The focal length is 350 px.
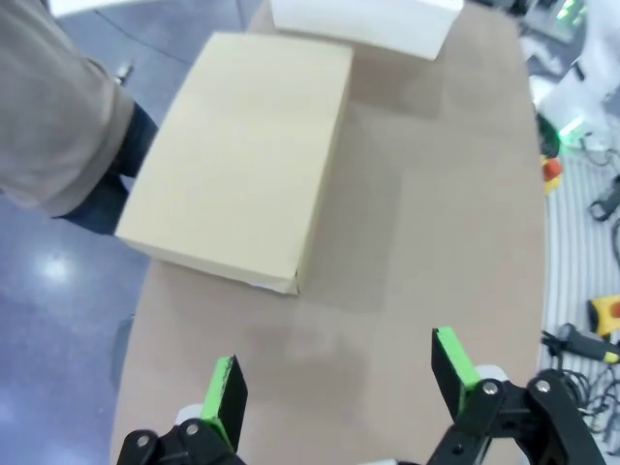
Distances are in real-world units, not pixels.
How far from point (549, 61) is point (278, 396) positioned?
99.77 inches

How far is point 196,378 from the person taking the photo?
0.433 metres

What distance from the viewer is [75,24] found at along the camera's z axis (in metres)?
1.921

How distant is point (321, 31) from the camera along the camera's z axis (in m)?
0.595

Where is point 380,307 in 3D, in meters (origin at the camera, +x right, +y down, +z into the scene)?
(0.086, 0.077, 0.465)

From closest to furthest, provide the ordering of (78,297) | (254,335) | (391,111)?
(254,335), (391,111), (78,297)

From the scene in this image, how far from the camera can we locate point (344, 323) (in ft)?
1.504

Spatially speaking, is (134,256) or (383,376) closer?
(383,376)

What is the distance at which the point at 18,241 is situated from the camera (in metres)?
1.379

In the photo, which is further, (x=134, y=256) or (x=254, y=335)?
(x=134, y=256)

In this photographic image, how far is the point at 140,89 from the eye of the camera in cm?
169.5

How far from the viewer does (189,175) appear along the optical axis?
380 millimetres

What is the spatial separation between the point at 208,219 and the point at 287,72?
22.7cm

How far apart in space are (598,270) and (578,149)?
0.306 metres

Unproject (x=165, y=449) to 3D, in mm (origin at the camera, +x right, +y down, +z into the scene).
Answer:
(-43, 57, 82)

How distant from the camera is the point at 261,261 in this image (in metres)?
0.354

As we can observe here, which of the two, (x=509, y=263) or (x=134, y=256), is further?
(x=134, y=256)

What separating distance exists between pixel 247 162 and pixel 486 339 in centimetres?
40.2

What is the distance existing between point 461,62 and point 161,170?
0.600m

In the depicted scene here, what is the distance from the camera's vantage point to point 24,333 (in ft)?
4.146

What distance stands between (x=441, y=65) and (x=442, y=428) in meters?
0.638

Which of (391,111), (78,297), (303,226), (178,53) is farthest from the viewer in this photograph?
(178,53)

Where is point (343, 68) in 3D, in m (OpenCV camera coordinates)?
(0.036, -0.248, 0.430)
